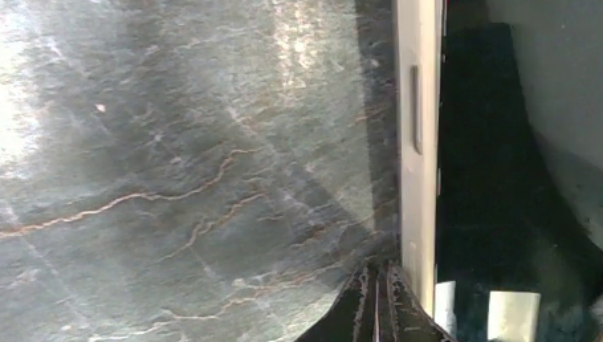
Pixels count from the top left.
[INFO] the spot at (487, 66) observed depth (centimetres): 14
[INFO] camera depth of the spot at (516, 154) (centimetres): 14
[INFO] camera-to-spot at (367, 206) distance (centimetres): 14
[INFO] camera range to the spot at (196, 237) (centimetres): 13
[INFO] distance between the spot at (367, 206) and the spot at (196, 237) (centimetres): 4
[INFO] range to the spot at (317, 25) (centimetres): 13
[INFO] camera-to-spot at (276, 186) distance (centimetres): 13
